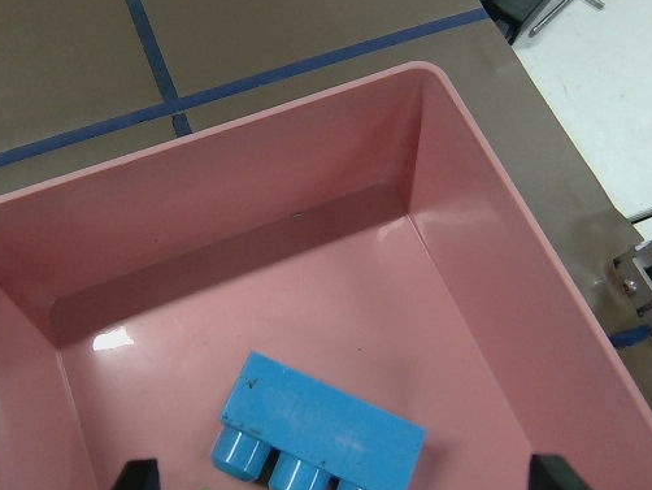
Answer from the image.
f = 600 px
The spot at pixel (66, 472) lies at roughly 0.275 meters from the camera.
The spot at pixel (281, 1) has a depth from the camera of 0.446 meters.
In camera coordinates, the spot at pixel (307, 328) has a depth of 0.346 meters.
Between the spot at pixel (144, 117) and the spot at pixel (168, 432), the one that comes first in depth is the spot at pixel (168, 432).
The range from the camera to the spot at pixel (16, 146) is 0.385 meters.
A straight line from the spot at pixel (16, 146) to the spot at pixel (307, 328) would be 0.225 meters long.
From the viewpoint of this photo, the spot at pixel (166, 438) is 0.317 meters away.
